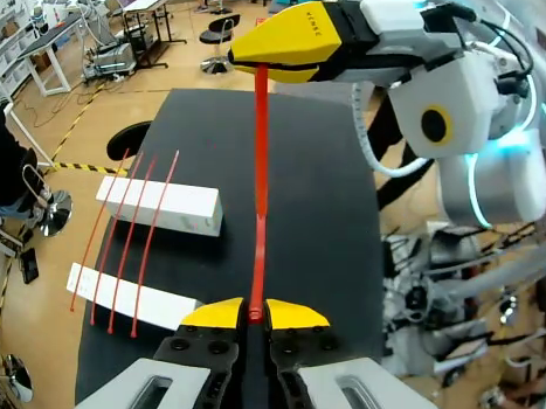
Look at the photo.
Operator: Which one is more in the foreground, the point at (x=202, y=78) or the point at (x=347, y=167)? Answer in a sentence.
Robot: The point at (x=347, y=167) is nearer.
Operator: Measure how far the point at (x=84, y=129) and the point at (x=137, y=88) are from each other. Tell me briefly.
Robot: Best guess: 65.1 centimeters.
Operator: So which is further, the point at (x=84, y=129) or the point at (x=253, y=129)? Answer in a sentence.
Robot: The point at (x=84, y=129) is the farther one.
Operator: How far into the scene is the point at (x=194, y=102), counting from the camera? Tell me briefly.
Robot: Roughly 75.9 centimeters from the viewpoint.
